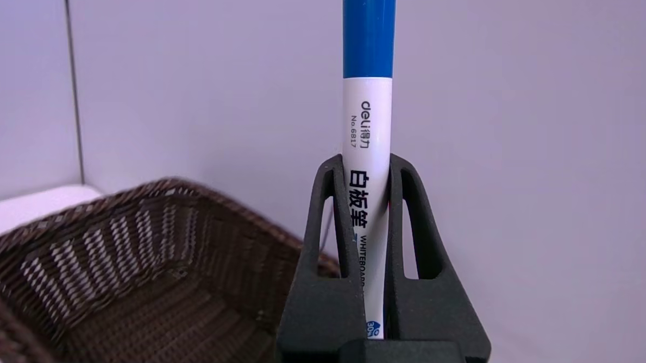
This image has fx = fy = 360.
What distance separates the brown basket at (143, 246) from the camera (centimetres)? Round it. 40 cm
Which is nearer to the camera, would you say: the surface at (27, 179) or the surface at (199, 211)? The surface at (199, 211)
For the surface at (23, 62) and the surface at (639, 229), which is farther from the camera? The surface at (23, 62)
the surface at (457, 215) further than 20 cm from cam Yes
